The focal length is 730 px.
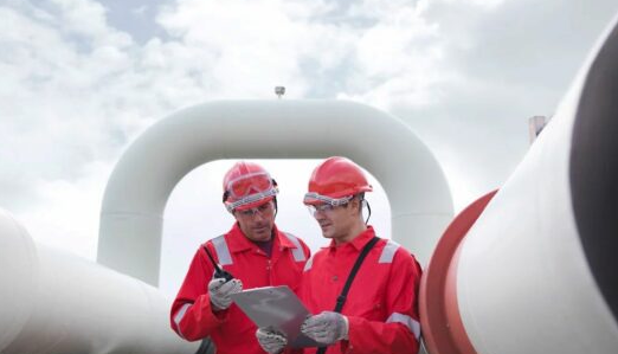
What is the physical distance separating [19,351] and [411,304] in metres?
1.27

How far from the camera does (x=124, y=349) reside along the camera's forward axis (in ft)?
10.4

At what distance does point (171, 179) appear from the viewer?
5.15 m

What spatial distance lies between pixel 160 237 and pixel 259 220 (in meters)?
2.75

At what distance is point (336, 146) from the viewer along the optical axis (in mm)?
5105

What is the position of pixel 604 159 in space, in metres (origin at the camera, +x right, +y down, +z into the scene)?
(0.35, -0.02, 0.87)

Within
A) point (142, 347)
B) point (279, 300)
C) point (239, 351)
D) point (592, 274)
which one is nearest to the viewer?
point (592, 274)

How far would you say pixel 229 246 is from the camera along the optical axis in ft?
8.33

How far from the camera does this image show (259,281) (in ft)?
8.24

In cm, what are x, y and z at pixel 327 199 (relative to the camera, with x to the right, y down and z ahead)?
(5, 7, 218)

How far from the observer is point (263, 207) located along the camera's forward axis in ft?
8.40

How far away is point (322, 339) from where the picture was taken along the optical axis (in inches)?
74.6

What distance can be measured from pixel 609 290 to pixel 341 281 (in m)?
1.32

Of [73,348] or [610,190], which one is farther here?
[73,348]

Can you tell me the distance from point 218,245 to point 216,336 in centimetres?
31

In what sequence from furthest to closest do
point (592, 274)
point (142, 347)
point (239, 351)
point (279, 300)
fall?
point (142, 347) > point (239, 351) > point (279, 300) > point (592, 274)

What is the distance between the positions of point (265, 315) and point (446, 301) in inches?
19.9

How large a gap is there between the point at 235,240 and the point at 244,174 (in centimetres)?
23

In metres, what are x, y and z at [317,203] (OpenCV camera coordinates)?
(0.03, 0.08, 2.19)

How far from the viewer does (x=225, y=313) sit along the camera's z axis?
2311 millimetres

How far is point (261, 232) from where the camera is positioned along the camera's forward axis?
2.54 metres

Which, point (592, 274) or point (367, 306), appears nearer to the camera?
point (592, 274)

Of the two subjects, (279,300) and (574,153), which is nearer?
(574,153)
